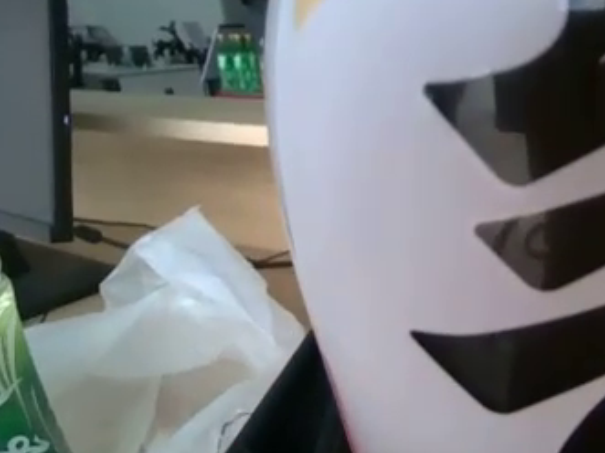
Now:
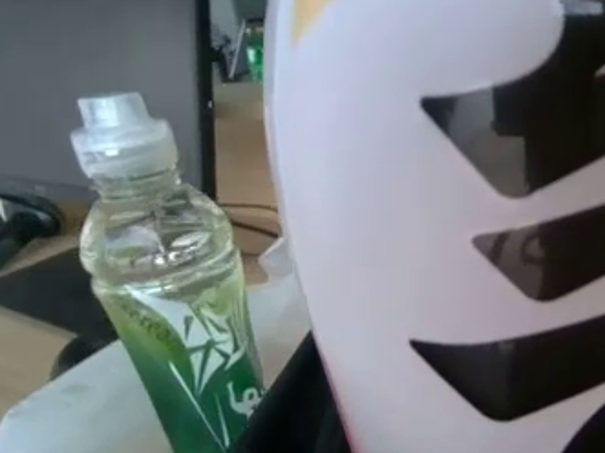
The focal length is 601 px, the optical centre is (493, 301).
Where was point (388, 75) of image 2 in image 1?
moved
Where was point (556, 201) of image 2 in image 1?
moved
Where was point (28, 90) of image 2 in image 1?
out of view
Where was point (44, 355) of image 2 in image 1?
out of view
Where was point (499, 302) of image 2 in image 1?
moved
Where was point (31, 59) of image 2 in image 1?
out of view
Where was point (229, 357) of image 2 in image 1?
out of view
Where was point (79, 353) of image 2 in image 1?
out of view
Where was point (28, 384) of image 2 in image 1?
out of view
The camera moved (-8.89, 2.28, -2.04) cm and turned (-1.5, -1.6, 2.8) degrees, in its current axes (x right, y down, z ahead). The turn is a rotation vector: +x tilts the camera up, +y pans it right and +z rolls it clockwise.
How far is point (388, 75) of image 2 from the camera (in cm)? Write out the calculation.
Match in image 1: it moved, so can't triangulate
Depth ≈ 5.0 cm
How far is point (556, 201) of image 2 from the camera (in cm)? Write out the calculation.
Match in image 1: it moved, so can't triangulate
Depth ≈ 5.2 cm
